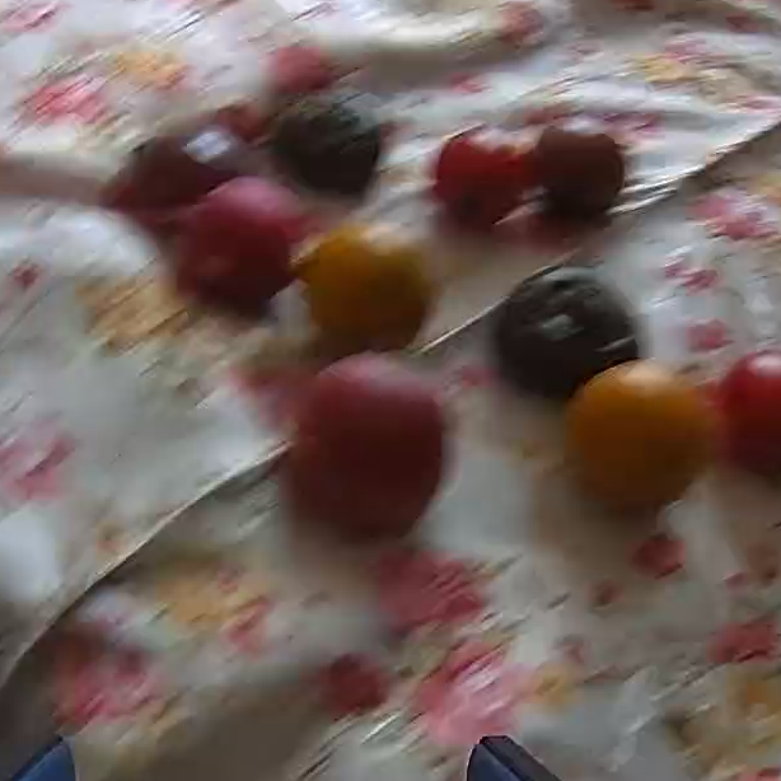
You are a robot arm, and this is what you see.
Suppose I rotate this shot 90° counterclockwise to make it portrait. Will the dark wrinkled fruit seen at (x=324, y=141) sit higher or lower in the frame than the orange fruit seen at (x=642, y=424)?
Lower.

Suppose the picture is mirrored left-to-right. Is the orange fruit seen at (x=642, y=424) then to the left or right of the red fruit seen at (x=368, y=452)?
Left.

